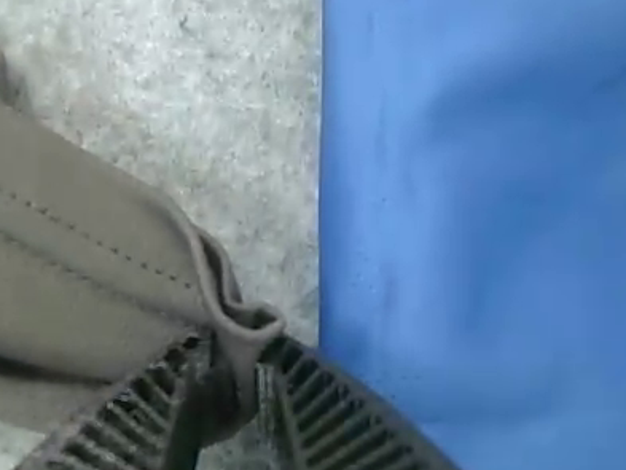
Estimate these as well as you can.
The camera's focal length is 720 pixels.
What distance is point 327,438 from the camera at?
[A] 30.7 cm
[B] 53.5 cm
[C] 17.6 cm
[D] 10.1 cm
D
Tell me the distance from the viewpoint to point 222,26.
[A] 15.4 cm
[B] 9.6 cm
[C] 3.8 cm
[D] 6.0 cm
A
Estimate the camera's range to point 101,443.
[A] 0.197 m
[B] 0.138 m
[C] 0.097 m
C
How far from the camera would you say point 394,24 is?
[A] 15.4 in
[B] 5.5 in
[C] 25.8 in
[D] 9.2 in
B
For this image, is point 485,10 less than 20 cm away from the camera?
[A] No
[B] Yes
B
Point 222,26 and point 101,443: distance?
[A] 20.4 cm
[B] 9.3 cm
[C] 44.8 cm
B
